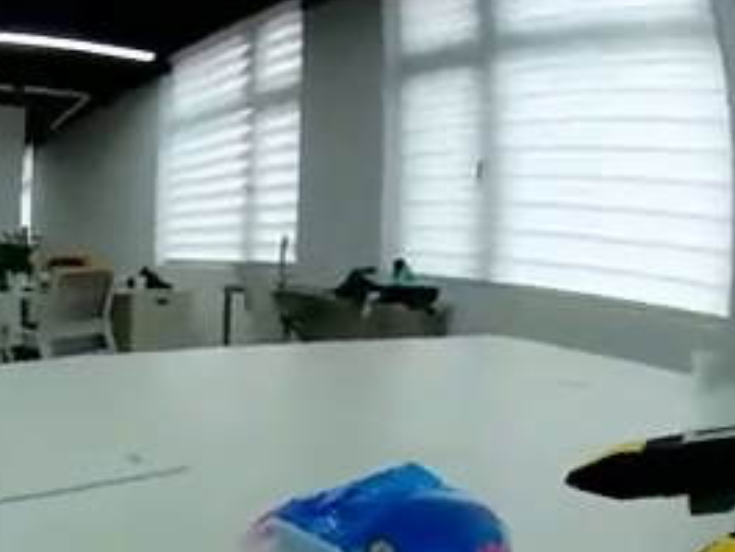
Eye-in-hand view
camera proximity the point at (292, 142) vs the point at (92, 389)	The point at (92, 389).
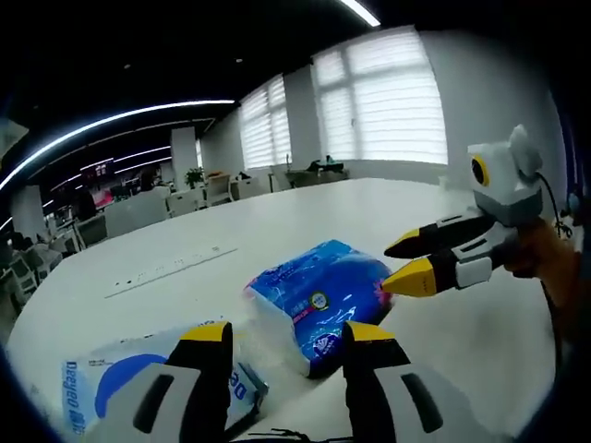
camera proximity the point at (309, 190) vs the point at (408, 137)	The point at (309, 190).
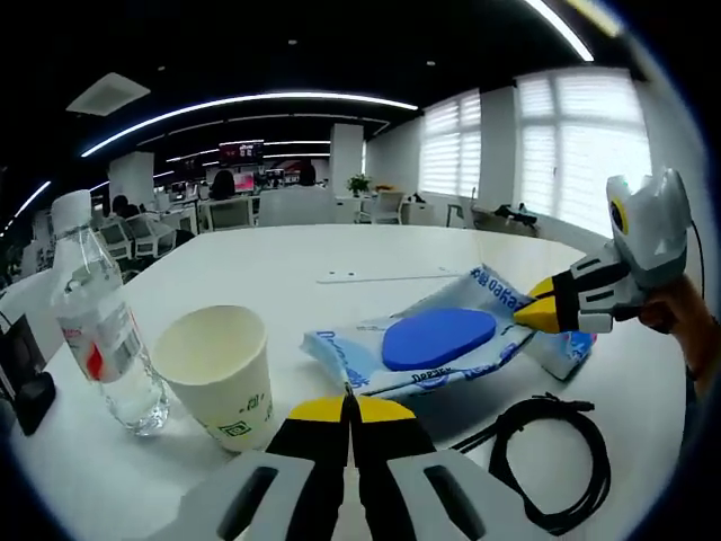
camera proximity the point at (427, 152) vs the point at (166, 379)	The point at (166, 379).
